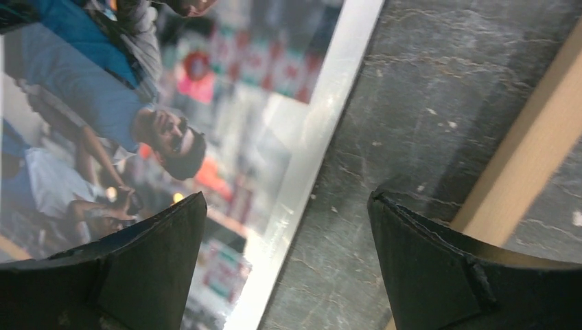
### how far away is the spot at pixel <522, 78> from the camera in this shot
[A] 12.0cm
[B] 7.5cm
[A] 12.0cm

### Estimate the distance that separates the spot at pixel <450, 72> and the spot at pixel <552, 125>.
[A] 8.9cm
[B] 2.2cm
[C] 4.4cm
[C] 4.4cm

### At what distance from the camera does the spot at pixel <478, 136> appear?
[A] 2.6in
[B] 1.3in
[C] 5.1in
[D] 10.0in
[C] 5.1in

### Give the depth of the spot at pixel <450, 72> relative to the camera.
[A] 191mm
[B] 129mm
[B] 129mm

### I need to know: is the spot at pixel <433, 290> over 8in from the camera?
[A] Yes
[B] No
[B] No

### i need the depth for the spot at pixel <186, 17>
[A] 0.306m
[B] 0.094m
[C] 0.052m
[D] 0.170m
[D] 0.170m

